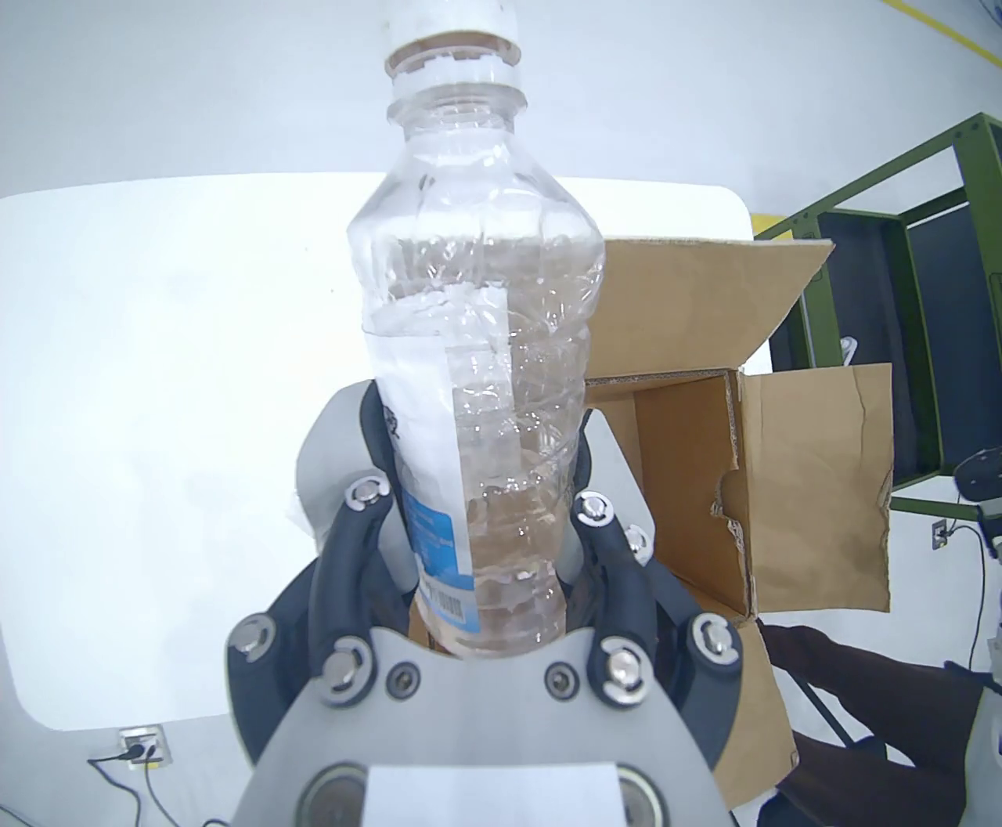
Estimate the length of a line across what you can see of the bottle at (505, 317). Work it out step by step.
Physical span ≈ 5.6 cm
Edge pixels: (366, 341), (596, 303)
Apparent span = sqrt((596 - 366)^2 + (341 - 303)^2) = 233 px
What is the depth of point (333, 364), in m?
0.421
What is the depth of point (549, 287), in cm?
8.1
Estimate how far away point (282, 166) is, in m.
0.982
